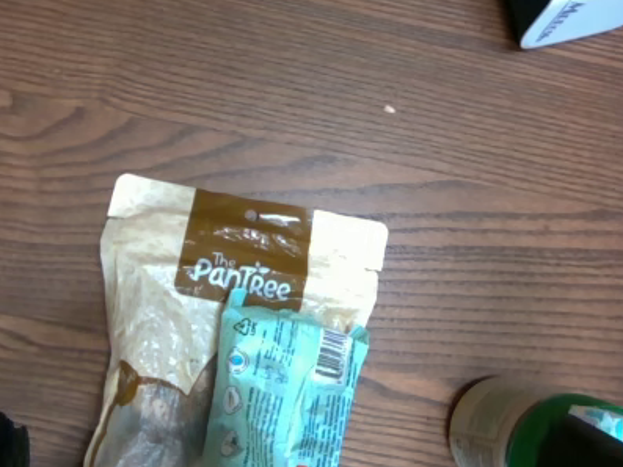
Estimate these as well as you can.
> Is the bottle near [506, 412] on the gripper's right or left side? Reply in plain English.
With the gripper as reference, the bottle near [506, 412] sits to the right.
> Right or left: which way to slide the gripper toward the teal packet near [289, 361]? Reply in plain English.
The side of the gripper that the teal packet is on is the right.
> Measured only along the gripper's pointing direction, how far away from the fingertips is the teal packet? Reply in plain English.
The teal packet lies ahead of the gripper tips, along the gripper axis, by 13.2 cm.
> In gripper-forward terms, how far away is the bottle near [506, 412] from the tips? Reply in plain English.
Counting only the direction the gripper points, the bottle near [506, 412] is ahead of the jaw tips by 11.8 cm.
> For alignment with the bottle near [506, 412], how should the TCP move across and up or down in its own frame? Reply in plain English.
In gripper coordinates, pointing the fingers straight at the bottle near [506, 412] calls for a shift of 11.7 cm right and 10.1 cm down.
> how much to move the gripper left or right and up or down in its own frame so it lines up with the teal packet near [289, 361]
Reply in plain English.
The sideways and vertical offset from the gripper's axis to the teal packet near [289, 361] is 1.2 cm right and 8.1 cm down.
